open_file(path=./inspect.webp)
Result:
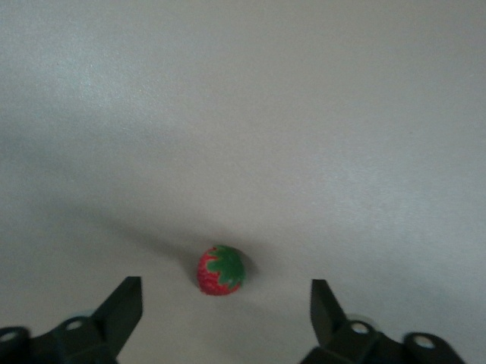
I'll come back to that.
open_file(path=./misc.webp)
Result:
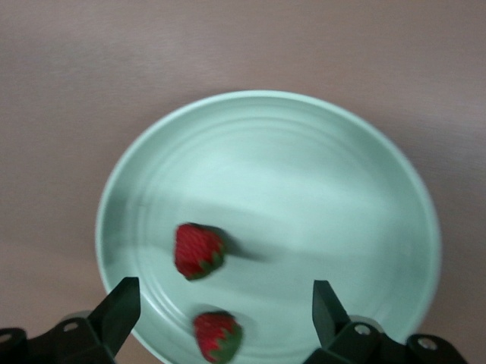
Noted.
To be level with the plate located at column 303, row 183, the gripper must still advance 2.2 cm.
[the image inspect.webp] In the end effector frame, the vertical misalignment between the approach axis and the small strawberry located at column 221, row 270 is 1.0 cm up.
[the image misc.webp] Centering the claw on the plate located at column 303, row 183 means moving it 4.6 cm right and 6.2 cm up.
